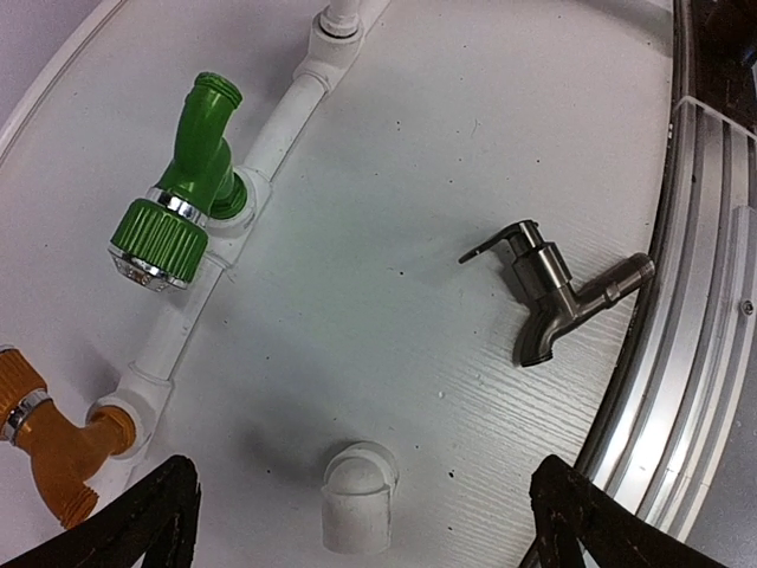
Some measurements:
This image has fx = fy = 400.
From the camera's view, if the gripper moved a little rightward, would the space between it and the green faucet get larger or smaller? Larger.
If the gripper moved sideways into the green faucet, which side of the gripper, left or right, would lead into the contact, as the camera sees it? Left.
